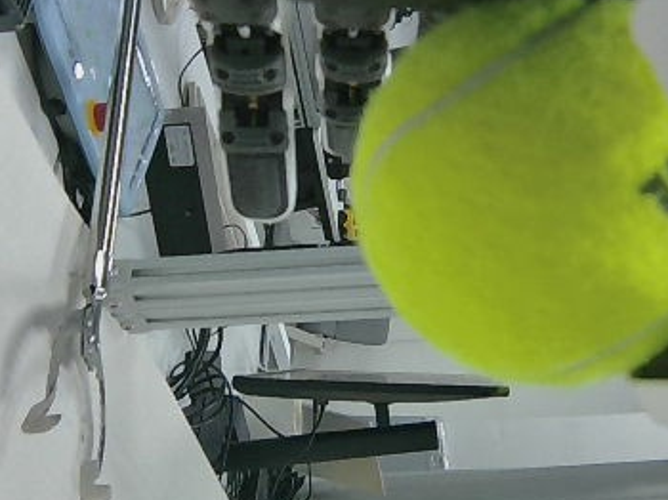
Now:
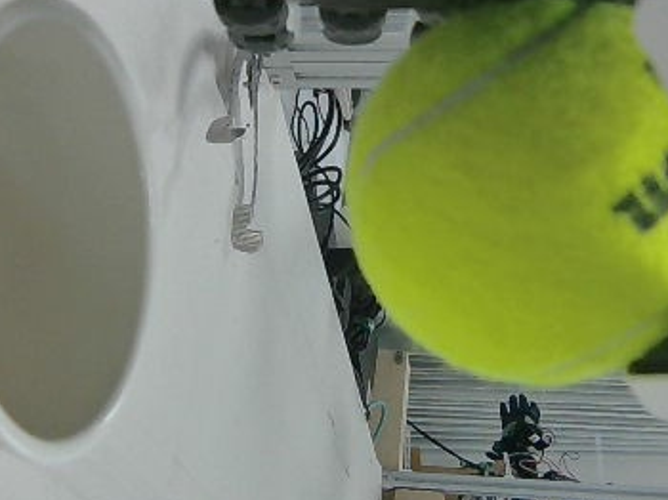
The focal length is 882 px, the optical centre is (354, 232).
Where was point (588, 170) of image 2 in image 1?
moved
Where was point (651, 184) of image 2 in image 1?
moved
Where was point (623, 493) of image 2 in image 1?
out of view
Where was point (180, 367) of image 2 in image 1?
out of view
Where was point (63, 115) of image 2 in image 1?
out of view
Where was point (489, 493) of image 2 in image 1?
out of view
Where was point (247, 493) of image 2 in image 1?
out of view
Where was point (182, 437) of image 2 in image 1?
out of view
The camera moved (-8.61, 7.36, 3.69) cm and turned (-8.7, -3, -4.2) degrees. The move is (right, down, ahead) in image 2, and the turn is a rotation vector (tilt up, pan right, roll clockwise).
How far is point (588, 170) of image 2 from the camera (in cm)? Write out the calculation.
Same point in image 1: it moved, so can't triangulate
Depth by eye ≈ 11.6 cm
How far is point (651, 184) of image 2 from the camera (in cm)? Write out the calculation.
Same point in image 1: it moved, so can't triangulate
Depth by eye ≈ 11.7 cm
